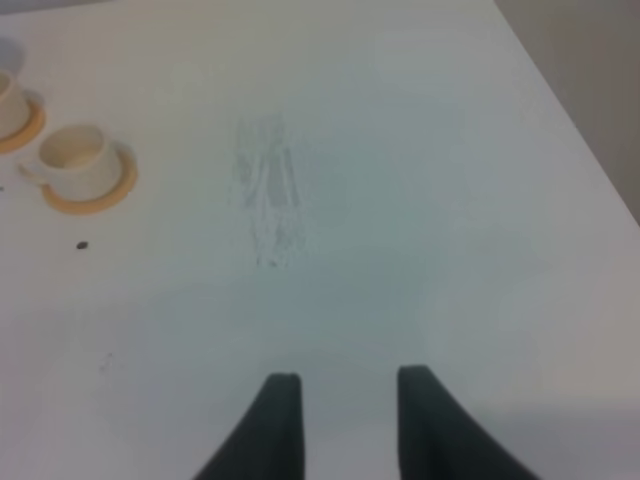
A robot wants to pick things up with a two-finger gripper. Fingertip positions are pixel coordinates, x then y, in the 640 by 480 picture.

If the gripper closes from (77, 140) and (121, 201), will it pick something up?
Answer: Yes

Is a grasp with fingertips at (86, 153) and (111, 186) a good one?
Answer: No

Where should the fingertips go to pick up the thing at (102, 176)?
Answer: [[30, 197], [136, 155]]

